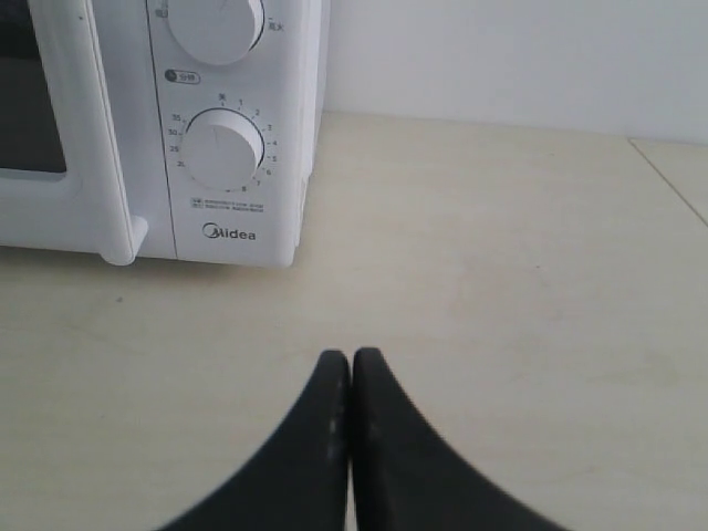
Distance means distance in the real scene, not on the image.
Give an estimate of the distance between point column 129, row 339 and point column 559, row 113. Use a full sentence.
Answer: Point column 129, row 339 and point column 559, row 113 sit about 54.7 cm from each other.
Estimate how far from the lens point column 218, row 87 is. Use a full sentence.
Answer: Measured from the camera, point column 218, row 87 is 30.3 cm away.
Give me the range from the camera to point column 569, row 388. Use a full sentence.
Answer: From the lens, point column 569, row 388 is about 34.0 cm away.
